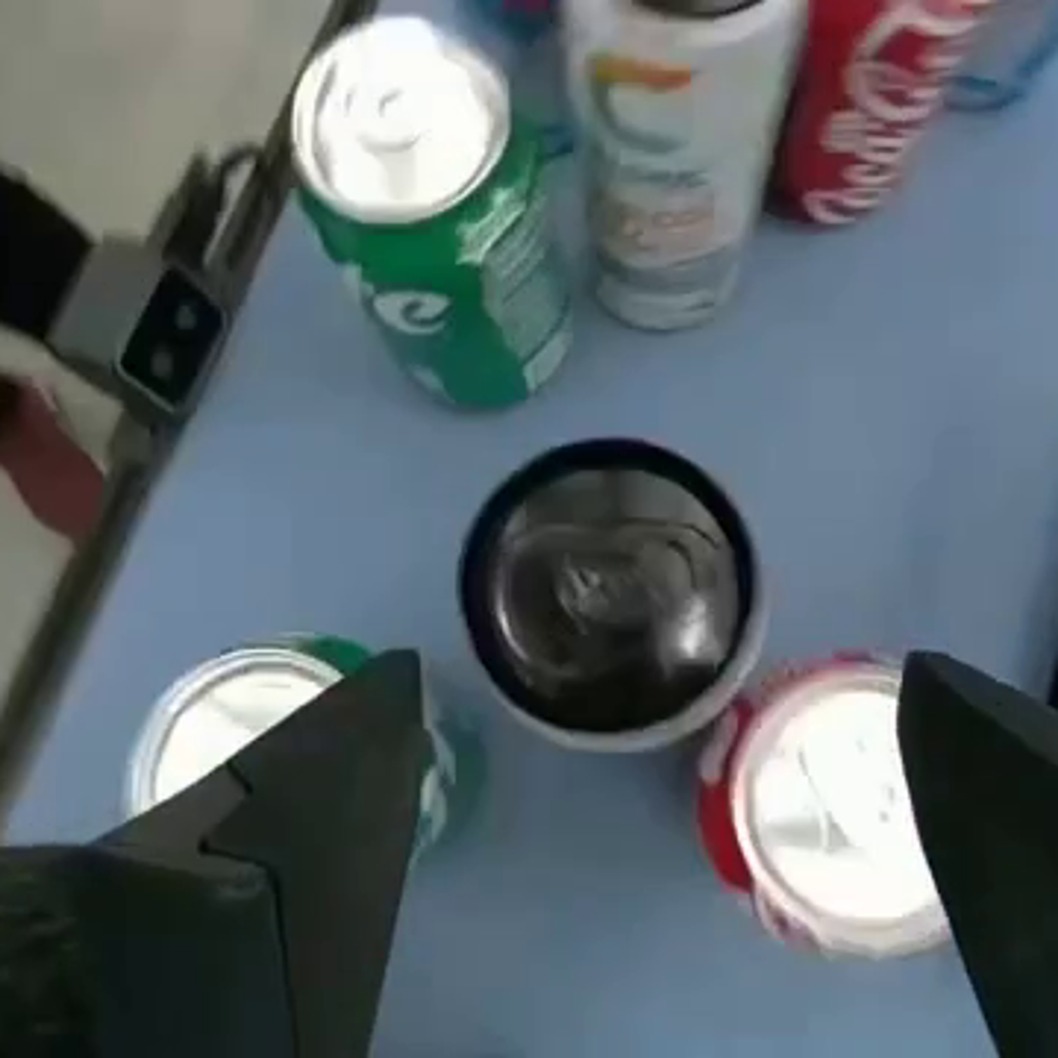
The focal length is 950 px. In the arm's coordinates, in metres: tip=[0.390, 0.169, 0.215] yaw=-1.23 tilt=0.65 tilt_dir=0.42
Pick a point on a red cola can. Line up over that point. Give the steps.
Red cola can: at (883, 107)
Going straight down, the gripper lands at: (664, 737)
Error right in the picture: about 0.070 m
Error up in the picture: about 0.189 m
Picture right, in the arm's axes = (cos(yaw), sin(yaw)) = (cos(-1.23), sin(-1.23)) = (0.334, -0.942)
Picture up, in the arm's axes = (-sin(yaw), cos(yaw)) = (0.942, 0.334)
Move = error right * picture right + error up * picture up = 0.070 * (0.334, -0.942) + 0.189 * (0.942, 0.334) = (0.201, -0.003) m
Goal = tip + move = (0.390, 0.169) + (0.201, -0.003) = (0.591, 0.166) m
Distance to move = sqrt(0.201^2 + (-0.003)^2) = 0.201 m
Lined up already (within 0.02 m)? 0.201 >= 0.02, so no
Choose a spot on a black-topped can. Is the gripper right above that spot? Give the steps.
Black-topped can: at (609, 589)
Going straight down, the gripper lands at: (664, 737)
Error right in the picture: about -0.009 m
Error up in the picture: about 0.025 m
Picture right, in the arm's axes = (cos(yaw), sin(yaw)) = (cos(-1.23), sin(-1.23)) = (0.334, -0.942)
Picture up, in the arm's axes = (-sin(yaw), cos(yaw)) = (0.942, 0.334)
Move = error right * picture right + error up * picture up = -0.009 * (0.334, -0.942) + 0.025 * (0.942, 0.334) = (0.021, 0.017) m
Goal = tip + move = (0.390, 0.169) + (0.021, 0.017) = (0.411, 0.186) m
Distance to move = sqrt(0.021^2 + 0.017^2) = 0.027 m
Lined up (within 0.02 m)? 0.027 >= 0.02, so no
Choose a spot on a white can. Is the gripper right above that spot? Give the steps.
White can: at (659, 163)
Going straight down, the gripper lands at: (664, 737)
Error right in the picture: about 0.002 m
Error up in the picture: about 0.147 m
Picture right, in the arm's axes = (cos(yaw), sin(yaw)) = (cos(-1.23), sin(-1.23)) = (0.334, -0.942)
Picture up, in the arm's axes = (-sin(yaw), cos(yaw)) = (0.942, 0.334)
Move = error right * picture right + error up * picture up = 0.002 * (0.334, -0.942) + 0.147 * (0.942, 0.334) = (0.139, 0.047) m
Goal = tip + move = (0.390, 0.169) + (0.139, 0.047) = (0.529, 0.216) m
Distance to move = sqrt(0.139^2 + 0.047^2) = 0.147 m
Lined up (within 0.02 m)? 0.147 >= 0.02, so no
